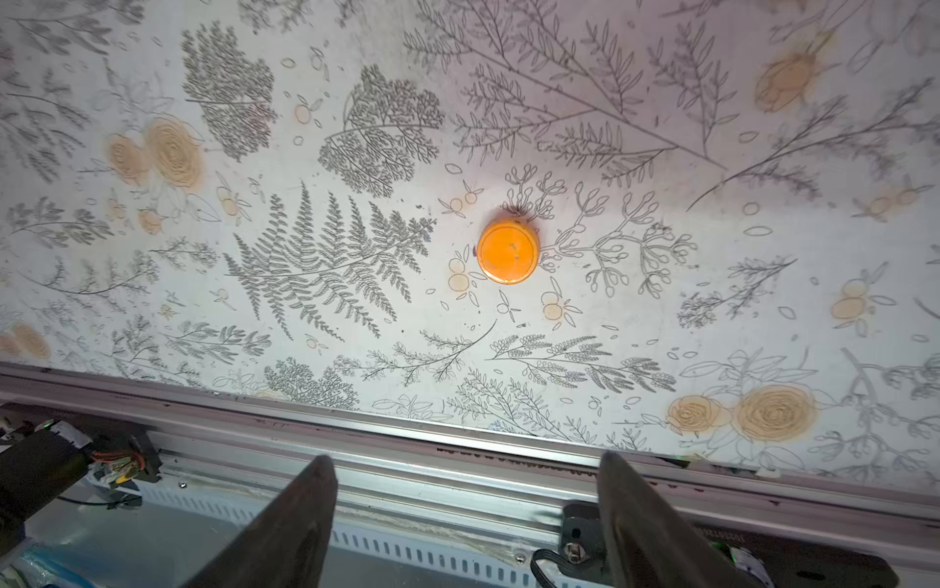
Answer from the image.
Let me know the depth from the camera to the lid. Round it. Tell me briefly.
Somewhere near 7 inches.
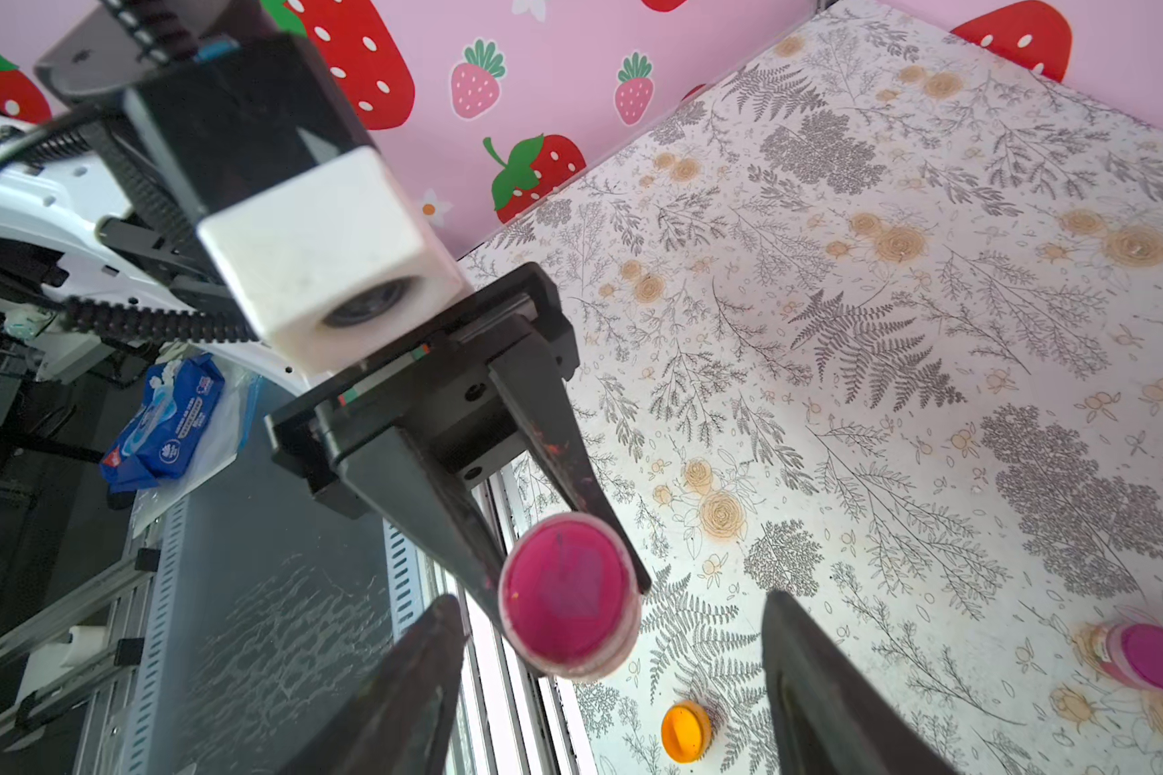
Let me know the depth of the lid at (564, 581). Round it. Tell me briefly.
Somewhere near 4 inches.
